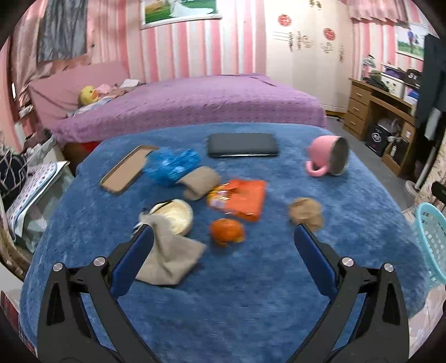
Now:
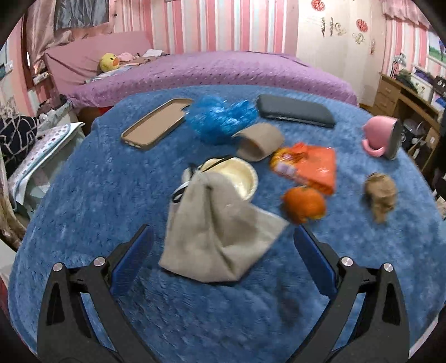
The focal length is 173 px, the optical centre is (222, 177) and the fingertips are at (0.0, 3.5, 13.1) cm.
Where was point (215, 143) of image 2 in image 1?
[168, 187]
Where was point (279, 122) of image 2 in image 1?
[224, 159]
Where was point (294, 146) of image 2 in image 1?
[228, 183]
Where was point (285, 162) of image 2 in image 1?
[218, 198]
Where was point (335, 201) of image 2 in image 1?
[260, 225]
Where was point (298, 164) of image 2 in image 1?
[229, 199]
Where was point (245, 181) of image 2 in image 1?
[185, 216]
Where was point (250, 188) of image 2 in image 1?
[187, 221]
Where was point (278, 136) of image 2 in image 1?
[214, 177]
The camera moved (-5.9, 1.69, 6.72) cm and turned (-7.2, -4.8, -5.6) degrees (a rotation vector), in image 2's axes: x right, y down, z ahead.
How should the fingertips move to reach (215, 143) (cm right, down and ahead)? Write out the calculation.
In image 1: (168, 187)
Lens distortion: too large to triangulate
Depth ≈ 22.4 cm
Right of the camera = (x - centre x) · depth / focal length = (215 - 222) · 22.4 / 173 = -0.9 cm
Down from the camera = (y - centre y) · depth / focal length = (143 - 177) · 22.4 / 173 = -4.4 cm
Offset = (right, down, depth) - fingertips = (-0.9, -4.4, 22.4) - (0.0, 3.5, 13.1) = (-0.9, -7.9, 9.3) cm
Is that point where the fingertips would close? no
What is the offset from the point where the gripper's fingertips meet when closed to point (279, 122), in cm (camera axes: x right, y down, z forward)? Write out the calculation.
In image 1: (224, 159)
Lens distortion: too large to triangulate
Depth ≈ 27.4 cm
Right of the camera ≈ 9.8 cm
Down from the camera ≈ -9.5 cm
Offset = (right, down, depth) - fingertips = (9.8, -9.5, 27.4) - (0.0, 3.5, 13.1) = (9.8, -13.0, 14.3) cm
Is that point where the fingertips would close? no
